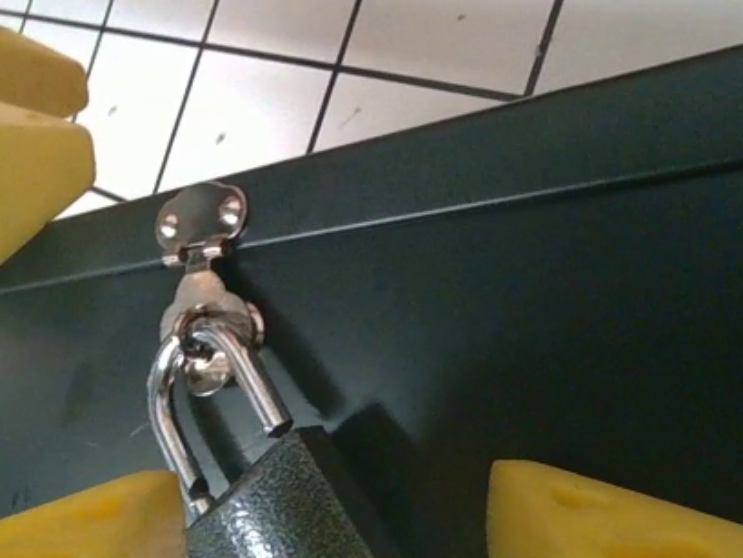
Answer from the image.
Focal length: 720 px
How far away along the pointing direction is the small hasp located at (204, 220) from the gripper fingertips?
About 5.2 centimetres along the axis.

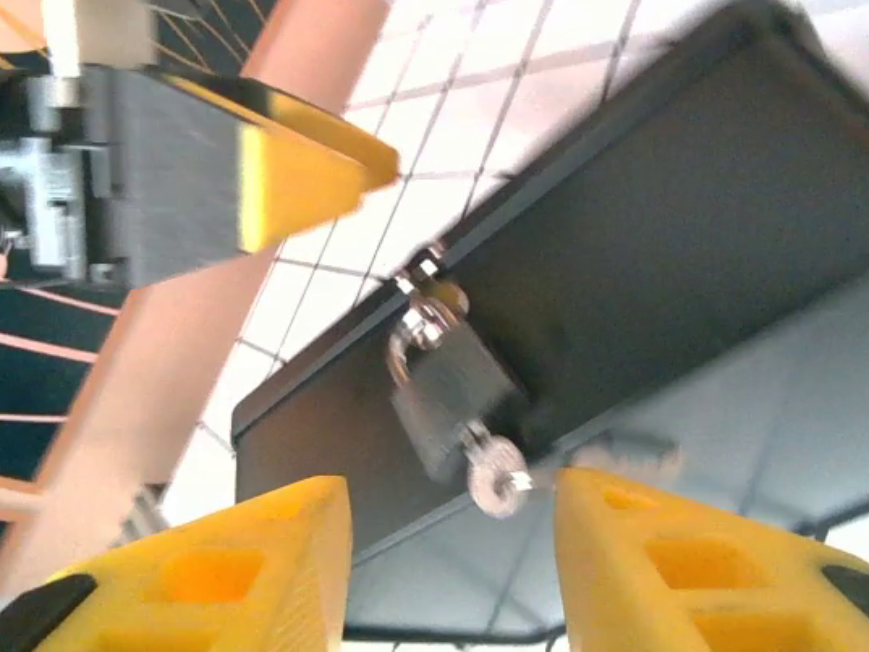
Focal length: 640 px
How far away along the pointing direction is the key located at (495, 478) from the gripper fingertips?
About 4.1 centimetres along the axis.

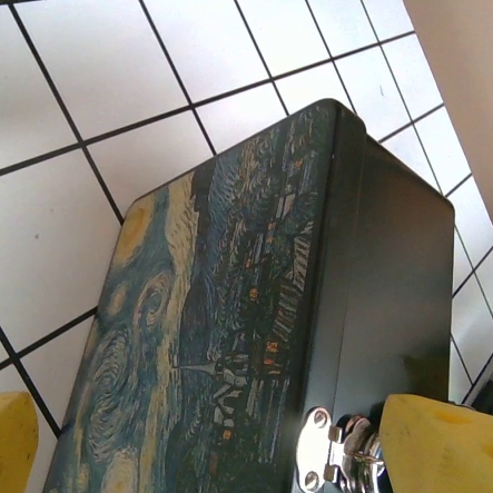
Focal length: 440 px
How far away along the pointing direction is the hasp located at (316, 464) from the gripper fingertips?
About 1.6 centimetres along the axis.

